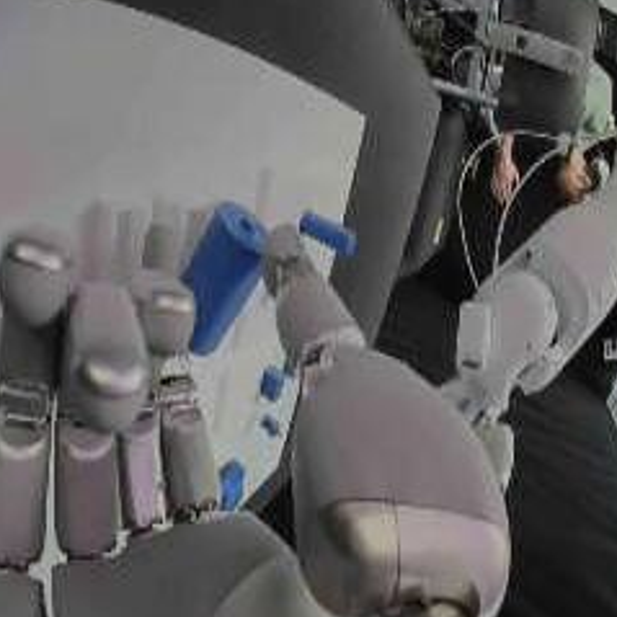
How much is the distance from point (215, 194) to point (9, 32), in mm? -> Estimated: 123 millimeters.
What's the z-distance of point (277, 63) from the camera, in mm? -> Estimated at 197 millimeters.
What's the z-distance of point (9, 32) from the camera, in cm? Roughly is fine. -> Estimated at 7 centimeters.
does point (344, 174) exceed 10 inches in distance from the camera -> yes
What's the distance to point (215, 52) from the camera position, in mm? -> I'd say 150 millimeters.
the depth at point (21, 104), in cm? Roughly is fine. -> Looks like 8 centimeters.
